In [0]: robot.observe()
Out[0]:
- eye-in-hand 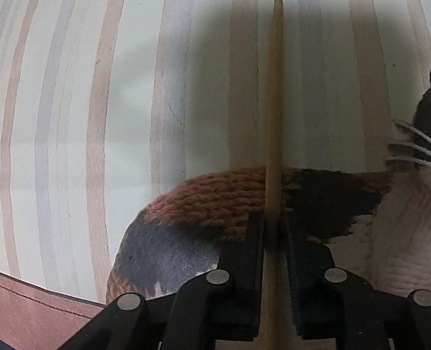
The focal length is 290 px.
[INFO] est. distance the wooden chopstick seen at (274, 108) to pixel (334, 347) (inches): 5.1
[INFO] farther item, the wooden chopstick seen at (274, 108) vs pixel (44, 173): pixel (44, 173)
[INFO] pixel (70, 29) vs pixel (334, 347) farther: pixel (70, 29)
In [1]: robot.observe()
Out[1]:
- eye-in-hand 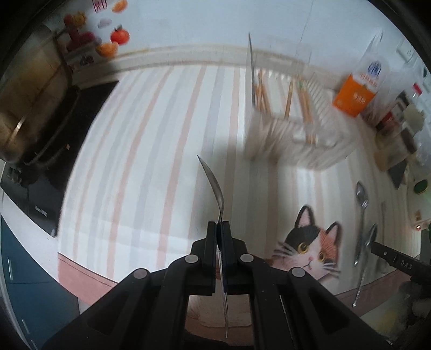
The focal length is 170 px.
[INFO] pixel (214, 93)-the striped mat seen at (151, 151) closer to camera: striped mat seen at (151, 151)
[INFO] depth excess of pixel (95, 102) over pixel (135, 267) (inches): 3.8
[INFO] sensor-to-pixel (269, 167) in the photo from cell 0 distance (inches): 5.1
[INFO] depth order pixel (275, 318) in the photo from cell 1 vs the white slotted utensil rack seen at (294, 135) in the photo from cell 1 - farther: white slotted utensil rack seen at (294, 135) in the photo from cell 1
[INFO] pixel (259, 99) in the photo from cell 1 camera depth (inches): 11.3
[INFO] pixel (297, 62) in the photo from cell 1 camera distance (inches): 11.2
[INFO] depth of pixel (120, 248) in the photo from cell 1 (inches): 7.9
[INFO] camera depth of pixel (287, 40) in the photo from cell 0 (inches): 5.1
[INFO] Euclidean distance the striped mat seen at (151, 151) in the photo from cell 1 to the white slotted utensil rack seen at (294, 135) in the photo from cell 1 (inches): 8.2
